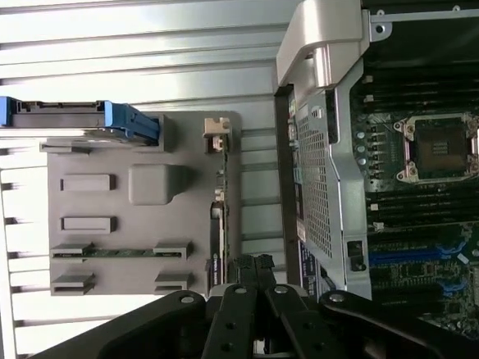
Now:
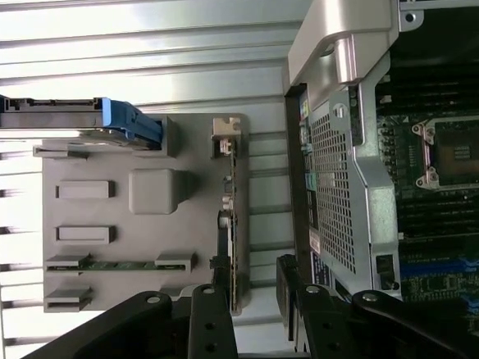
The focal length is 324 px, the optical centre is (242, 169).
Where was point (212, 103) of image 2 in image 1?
[206, 101]
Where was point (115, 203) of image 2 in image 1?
[115, 195]
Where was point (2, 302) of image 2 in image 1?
[11, 287]
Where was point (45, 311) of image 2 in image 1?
[52, 294]
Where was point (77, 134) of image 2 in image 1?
[82, 133]
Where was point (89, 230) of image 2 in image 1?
[92, 220]
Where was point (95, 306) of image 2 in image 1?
[98, 291]
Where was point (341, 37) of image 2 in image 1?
[318, 46]
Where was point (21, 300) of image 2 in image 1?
[29, 285]
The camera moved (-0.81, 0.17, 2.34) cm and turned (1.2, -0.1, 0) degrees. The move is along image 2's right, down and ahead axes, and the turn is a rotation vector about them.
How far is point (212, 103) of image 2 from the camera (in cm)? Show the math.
Match in image 1: (206, 101)
Lens distortion: small
Without the rotation = (206, 101) rotated by (-1.2, 0.1, 0) degrees = (207, 108)
Parallax in x = 207 - 212 = -5 px, too small to triangulate
Depth by eye ≈ 35.0 cm
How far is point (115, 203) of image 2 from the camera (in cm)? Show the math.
Match in image 1: (115, 195)
Lens distortion: small
Without the rotation = (115, 195) rotated by (-1.2, 0.1, 0) degrees = (115, 202)
Parallax in y = 202 - 203 = -1 px, too small to triangulate
Depth by eye ≈ 33.8 cm
